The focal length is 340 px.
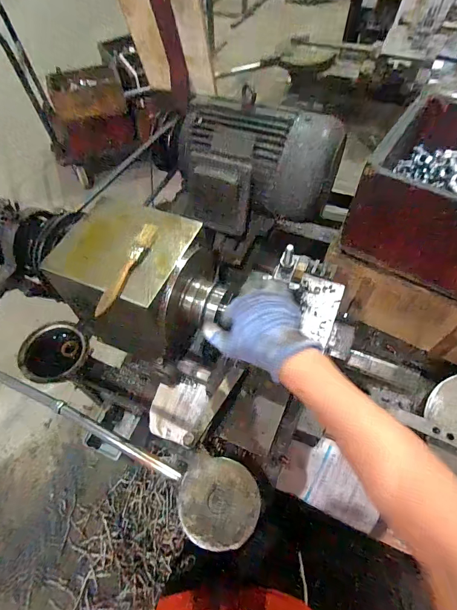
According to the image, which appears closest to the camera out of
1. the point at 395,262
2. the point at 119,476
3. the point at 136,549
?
the point at 395,262

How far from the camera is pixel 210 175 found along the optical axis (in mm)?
632

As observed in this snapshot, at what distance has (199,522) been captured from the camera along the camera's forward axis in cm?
38.5

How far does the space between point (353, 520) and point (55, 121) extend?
225.5cm

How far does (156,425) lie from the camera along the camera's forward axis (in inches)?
25.03

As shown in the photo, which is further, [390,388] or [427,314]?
[427,314]

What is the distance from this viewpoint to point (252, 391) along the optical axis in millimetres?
481

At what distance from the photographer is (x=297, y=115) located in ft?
2.069

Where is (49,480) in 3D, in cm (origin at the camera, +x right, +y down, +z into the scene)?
(-67.5, 66.7, 121.0)

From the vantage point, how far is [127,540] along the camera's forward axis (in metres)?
1.072

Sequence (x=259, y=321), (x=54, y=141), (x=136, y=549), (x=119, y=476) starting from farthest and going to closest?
1. (x=54, y=141)
2. (x=119, y=476)
3. (x=136, y=549)
4. (x=259, y=321)

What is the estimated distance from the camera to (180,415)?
61.9 centimetres

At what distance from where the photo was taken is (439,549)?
0.239 metres

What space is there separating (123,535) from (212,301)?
1.058 metres

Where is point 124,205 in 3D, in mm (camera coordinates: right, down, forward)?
(-224, -211, 739)

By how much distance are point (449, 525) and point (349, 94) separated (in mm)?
1216

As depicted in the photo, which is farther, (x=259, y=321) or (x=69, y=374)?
(x=69, y=374)

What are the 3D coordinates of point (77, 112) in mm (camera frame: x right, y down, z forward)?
(-872, -1101, 2003)

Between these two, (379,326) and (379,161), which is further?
(379,326)

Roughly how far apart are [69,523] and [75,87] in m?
2.146

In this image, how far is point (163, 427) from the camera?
0.629 m

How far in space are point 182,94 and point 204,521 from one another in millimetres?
944

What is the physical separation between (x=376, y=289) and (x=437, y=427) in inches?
10.08
